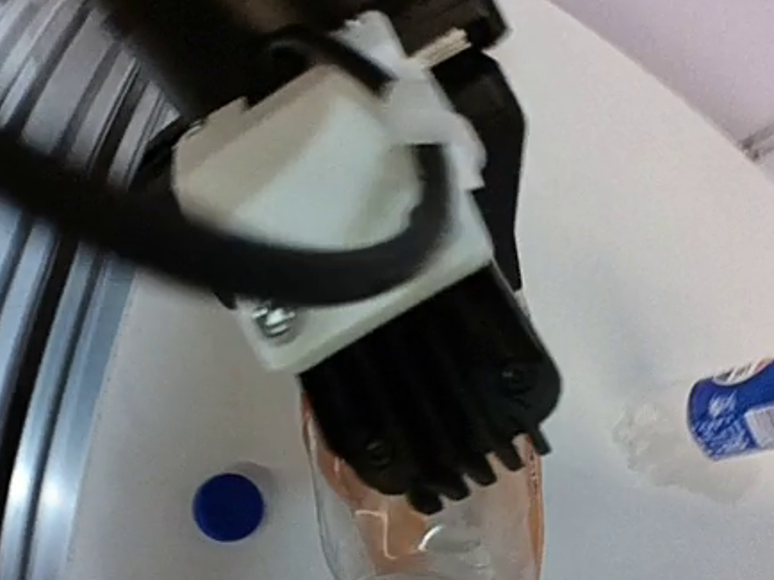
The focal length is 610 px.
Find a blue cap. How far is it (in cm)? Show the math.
Position in the image: (227, 502)
Endpoints: (204, 484), (252, 532)
Size in the image = √((252 − 204)² + (532 − 484)²) = 68 px
True size ≈ 3.0 cm
Distance from the camera = focal length × true size ÷ size in the image = 610 × 3.0 ÷ 68 = 26.9 cm
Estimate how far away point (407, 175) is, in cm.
8.1
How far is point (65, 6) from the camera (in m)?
0.27
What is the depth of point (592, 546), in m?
0.36
